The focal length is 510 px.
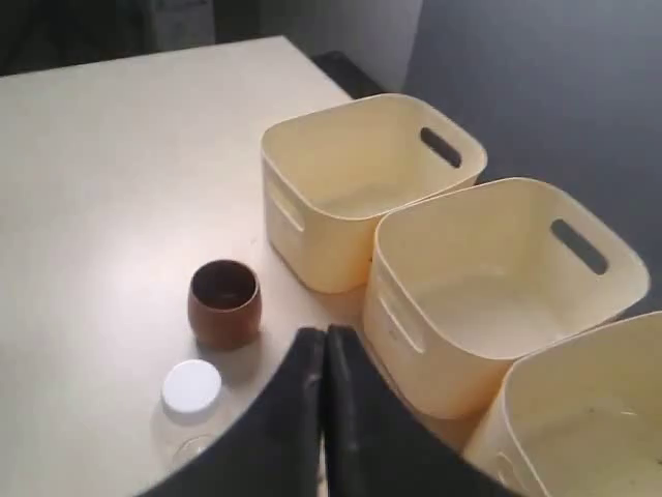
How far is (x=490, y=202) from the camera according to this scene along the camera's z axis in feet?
1.86

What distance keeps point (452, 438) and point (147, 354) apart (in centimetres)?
31.2

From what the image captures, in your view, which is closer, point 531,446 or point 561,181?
point 531,446

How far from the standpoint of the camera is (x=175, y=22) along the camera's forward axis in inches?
61.74

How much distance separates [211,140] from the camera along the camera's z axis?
0.78 metres

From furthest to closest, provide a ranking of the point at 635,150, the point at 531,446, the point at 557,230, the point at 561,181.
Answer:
the point at 561,181, the point at 635,150, the point at 557,230, the point at 531,446

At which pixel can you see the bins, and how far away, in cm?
[497,290], 63.7 cm

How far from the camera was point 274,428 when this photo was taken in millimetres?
75

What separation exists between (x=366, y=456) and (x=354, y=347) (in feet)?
0.12

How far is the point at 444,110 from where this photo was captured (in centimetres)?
115.1

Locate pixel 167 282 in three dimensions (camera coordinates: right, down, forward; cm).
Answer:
(-18.6, 6.3, 58.6)

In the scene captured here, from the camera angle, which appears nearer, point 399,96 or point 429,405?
point 429,405

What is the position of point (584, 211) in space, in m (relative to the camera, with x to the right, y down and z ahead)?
(0.274, -0.016, 0.551)

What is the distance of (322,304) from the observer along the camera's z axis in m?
0.59

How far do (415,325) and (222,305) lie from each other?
221 mm

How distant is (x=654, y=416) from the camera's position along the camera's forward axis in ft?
1.68

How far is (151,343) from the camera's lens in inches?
20.81

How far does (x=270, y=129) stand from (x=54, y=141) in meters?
0.37
